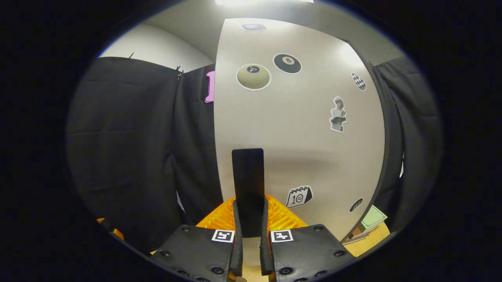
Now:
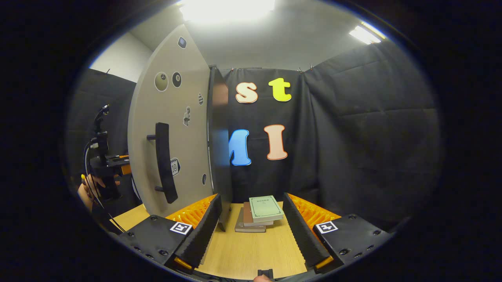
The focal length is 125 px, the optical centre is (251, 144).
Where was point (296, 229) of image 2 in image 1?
on the gripper
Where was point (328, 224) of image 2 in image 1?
on the gripper
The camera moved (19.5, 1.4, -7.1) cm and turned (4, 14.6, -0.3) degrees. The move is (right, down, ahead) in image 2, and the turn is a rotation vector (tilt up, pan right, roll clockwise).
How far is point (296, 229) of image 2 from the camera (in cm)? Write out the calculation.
In image 1: it moves with the camera, so can't triangulate
Depth ≈ 7.3 cm
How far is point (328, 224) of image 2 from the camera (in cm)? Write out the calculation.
In image 1: it moves with the camera, so can't triangulate
Depth ≈ 5.2 cm
